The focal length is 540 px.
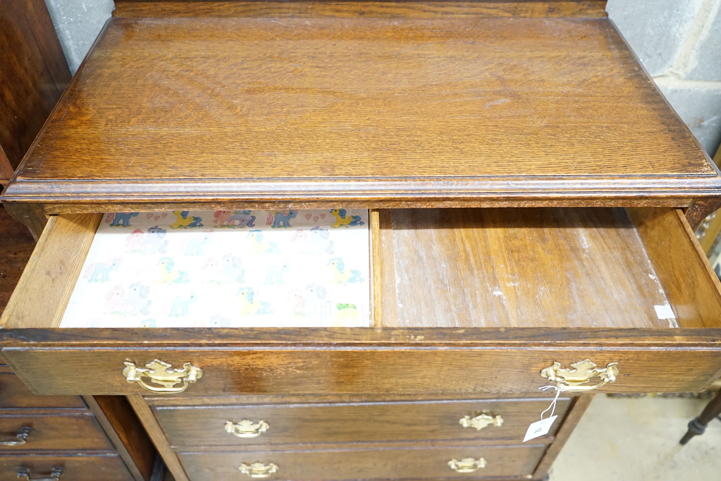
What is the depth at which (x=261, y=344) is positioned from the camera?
69cm

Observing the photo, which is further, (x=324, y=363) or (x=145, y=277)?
(x=145, y=277)

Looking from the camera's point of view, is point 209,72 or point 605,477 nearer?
point 209,72

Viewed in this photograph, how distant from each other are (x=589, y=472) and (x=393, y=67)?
1.12 metres

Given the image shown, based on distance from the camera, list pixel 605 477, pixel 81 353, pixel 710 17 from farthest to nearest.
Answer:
1. pixel 605 477
2. pixel 710 17
3. pixel 81 353

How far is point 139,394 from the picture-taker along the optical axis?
85cm

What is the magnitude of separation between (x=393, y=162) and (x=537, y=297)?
0.35m

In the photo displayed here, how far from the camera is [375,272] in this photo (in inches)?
33.1

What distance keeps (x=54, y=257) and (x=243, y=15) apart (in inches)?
21.9

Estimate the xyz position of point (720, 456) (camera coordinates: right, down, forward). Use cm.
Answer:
(94, 56, 141)

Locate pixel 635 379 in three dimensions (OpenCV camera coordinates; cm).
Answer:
(38, 19, 75)

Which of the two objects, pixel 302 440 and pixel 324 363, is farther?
pixel 302 440

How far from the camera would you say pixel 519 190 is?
729mm

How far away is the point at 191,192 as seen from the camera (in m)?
0.72

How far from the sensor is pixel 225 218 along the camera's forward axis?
0.99m

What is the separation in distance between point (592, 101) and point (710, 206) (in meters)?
0.23

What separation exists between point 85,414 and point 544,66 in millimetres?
1014

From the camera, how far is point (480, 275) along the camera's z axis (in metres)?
0.92

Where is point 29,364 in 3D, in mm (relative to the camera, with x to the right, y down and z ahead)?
(-427, 161, 700)

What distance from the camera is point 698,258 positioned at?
2.58 ft

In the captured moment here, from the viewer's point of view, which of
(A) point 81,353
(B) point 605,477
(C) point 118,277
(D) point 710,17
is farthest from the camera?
(B) point 605,477

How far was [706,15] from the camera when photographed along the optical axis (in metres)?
1.10

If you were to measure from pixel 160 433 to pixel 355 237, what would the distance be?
0.50 metres
